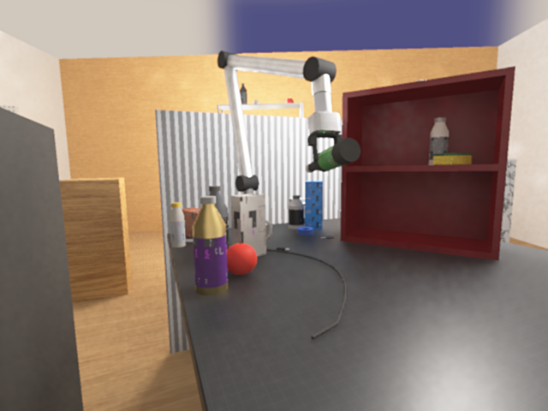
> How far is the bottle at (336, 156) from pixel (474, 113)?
498 millimetres
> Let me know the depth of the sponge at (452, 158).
803 millimetres
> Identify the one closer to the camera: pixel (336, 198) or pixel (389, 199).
Pixel (389, 199)
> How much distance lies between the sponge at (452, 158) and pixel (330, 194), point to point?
946 millimetres
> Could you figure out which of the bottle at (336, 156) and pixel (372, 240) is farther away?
Pixel (372, 240)
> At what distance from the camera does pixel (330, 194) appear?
1734 millimetres
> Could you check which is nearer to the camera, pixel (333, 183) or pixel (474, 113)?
Pixel (474, 113)
